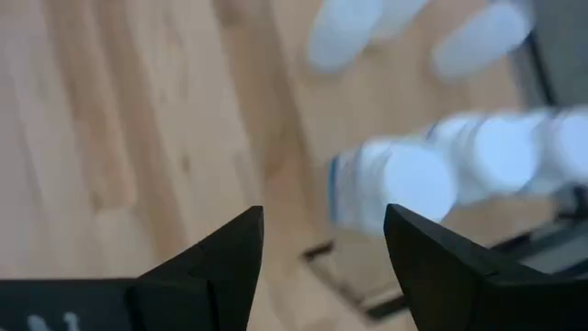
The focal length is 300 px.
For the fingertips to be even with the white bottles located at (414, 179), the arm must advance 3.2 cm.
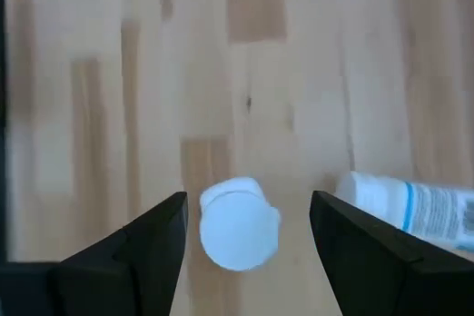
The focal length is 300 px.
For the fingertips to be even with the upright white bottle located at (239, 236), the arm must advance 2.7 cm.
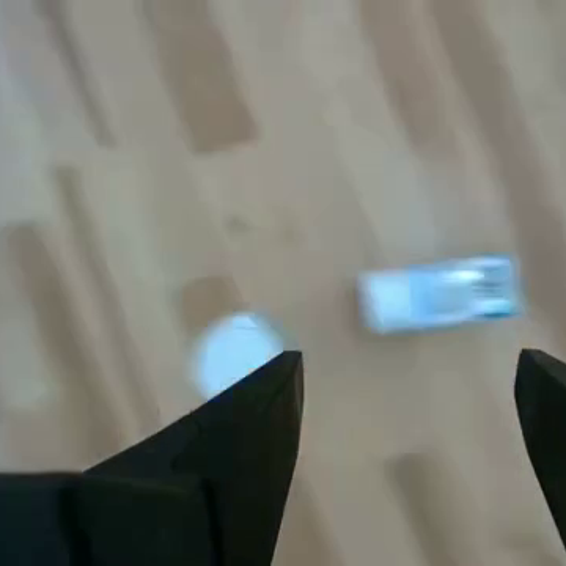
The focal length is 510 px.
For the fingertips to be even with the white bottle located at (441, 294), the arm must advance 16.9 cm.
